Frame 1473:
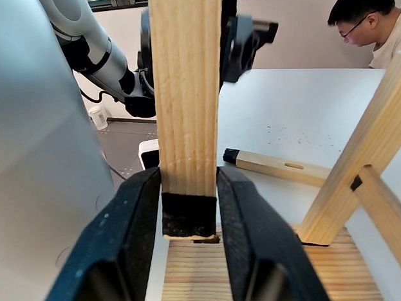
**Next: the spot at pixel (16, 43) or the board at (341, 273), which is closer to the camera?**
That's the spot at pixel (16, 43).

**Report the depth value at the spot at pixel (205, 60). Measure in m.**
Looks like 0.087 metres.

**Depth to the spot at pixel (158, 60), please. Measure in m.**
0.088 metres from the camera.

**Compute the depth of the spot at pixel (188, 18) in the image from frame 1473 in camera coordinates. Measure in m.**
The depth is 0.083 metres.

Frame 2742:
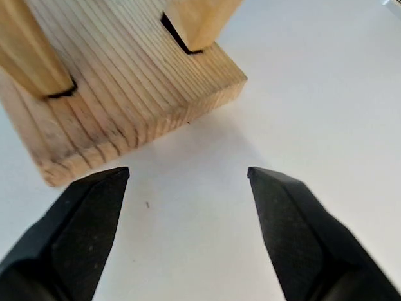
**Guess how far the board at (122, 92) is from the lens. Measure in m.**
It's about 0.121 metres away.

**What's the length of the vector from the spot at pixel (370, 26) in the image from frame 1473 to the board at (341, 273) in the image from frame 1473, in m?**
It's about 1.060 metres.

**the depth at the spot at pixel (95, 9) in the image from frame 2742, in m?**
Its depth is about 0.146 metres.

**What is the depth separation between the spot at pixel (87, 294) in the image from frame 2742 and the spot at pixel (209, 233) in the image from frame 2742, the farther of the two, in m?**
My estimate is 0.050 metres.

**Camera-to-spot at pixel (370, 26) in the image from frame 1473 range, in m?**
Close to 0.840 metres.

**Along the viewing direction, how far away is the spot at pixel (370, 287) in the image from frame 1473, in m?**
The spot at pixel (370, 287) in the image from frame 1473 sits about 0.197 metres away.

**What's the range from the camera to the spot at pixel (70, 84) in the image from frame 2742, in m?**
It's roughly 0.111 metres from the lens.

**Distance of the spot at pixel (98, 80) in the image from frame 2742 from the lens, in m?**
The camera is 0.120 metres from the spot at pixel (98, 80) in the image from frame 2742.

